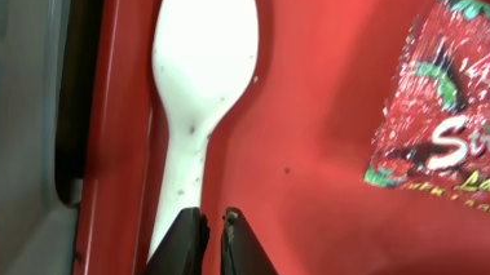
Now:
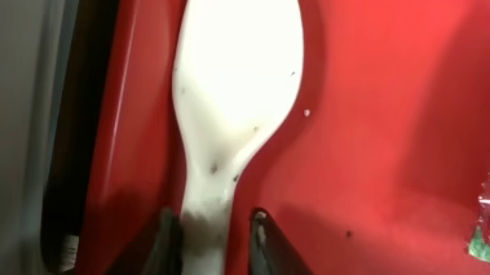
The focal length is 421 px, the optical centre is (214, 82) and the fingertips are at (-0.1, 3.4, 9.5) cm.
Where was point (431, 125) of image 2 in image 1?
[347, 89]
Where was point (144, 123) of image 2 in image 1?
[129, 87]
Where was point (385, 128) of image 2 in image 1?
[315, 92]
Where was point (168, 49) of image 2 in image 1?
[147, 34]
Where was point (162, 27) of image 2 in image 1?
[141, 16]
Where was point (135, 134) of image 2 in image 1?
[122, 98]
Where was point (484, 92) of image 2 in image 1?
[387, 63]
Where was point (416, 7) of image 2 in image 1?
out of view
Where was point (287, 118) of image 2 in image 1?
[246, 90]
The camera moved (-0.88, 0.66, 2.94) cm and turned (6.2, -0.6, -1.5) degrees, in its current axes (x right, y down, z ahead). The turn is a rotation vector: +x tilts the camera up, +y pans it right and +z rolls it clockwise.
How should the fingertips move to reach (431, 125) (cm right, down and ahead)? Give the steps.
Match in image 1: (347, 89)
Lens distortion: small
With the camera's turn undone = (347, 89) rotated by (-6.2, 0.6, 1.5) degrees = (352, 139)
Shift in x = 352 - 431 = -79 px
Pixels from centre = 352 - 214 = 138 px
Depth = (focal length * move right - pixels from centre * move ahead) / shift = (421 * (-0.88) - 138 * 2.94) / (-79) = (-370.48 - 405.72) / (-79) = -776.2 / (-79) = 9.8 cm
Right of the camera = (x - centre x) * depth / focal length = (431 - 214) * 9.8 / 421 = 5.1 cm
Down from the camera = (y - centre y) * depth / focal length = (125 - 82) * 9.8 / 421 = 1.0 cm
From the fingertips = (right, down, depth) - fingertips = (5.1, 1.0, 9.8) - (-0.1, 3.4, 9.5) = (5.2, -2.4, 0.3) cm
If I closed now, would that point be between the fingertips? no
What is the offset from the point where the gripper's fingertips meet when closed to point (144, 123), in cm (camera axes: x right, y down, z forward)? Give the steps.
Match in image 1: (129, 87)
Lens distortion: small
With the camera's turn undone = (129, 87) rotated by (-6.2, 0.6, 1.5) degrees = (132, 131)
Shift in x = 132 - 144 = -12 px
Pixels from centre = 132 - 214 = -82 px
Depth = (focal length * move right - pixels from centre * move ahead) / shift = (421 * (-0.88) - (-82) * 2.94) / (-12) = (-370.48 - (-241.08)) / (-12) = -129.4 / (-12) = 10.8 cm
Right of the camera = (x - centre x) * depth / focal length = (144 - 214) * 10.8 / 421 = -1.8 cm
Down from the camera = (y - centre y) * depth / focal length = (123 - 82) * 10.8 / 421 = 1.1 cm
From the fingertips = (right, down, depth) - fingertips = (-1.8, 1.1, 10.8) - (-0.1, 3.4, 9.5) = (-1.7, -2.3, 1.3) cm
If I closed now, would that point be between the fingertips? no
